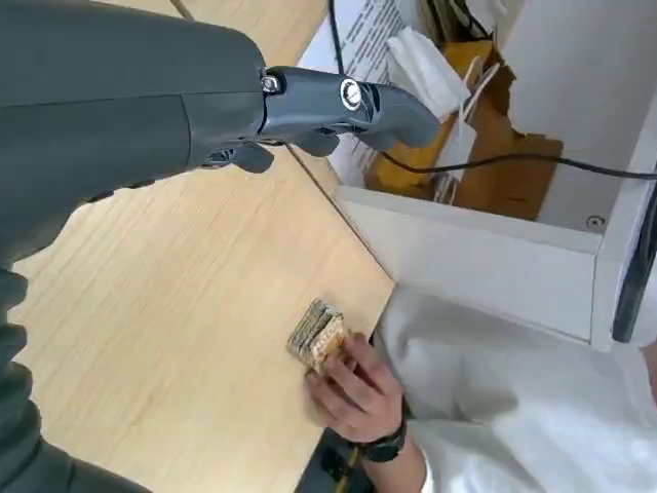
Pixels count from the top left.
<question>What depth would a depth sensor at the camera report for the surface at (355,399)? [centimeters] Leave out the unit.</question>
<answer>42.7</answer>
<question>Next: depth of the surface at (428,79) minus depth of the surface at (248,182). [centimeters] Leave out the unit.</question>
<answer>7.1</answer>
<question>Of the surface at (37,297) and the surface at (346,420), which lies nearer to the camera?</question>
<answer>surface at (37,297)</answer>
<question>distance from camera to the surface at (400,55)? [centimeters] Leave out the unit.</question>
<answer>41.4</answer>
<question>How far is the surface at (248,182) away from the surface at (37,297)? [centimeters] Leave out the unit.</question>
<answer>16.4</answer>
